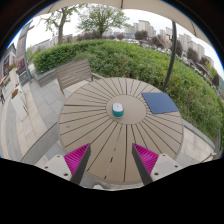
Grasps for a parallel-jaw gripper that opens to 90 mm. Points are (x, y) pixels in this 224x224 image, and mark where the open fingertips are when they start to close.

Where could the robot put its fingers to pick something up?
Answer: [[110, 111], [124, 111]]

